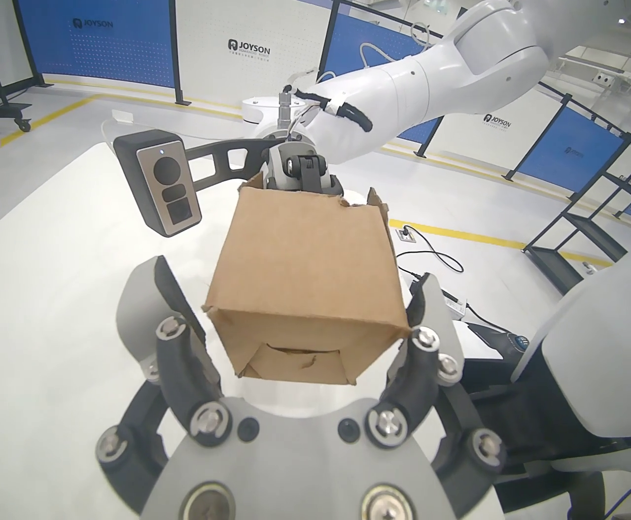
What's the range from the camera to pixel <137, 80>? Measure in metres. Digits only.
2.30
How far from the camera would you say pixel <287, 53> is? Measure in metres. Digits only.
2.21
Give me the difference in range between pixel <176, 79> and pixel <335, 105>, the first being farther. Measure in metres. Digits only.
2.13
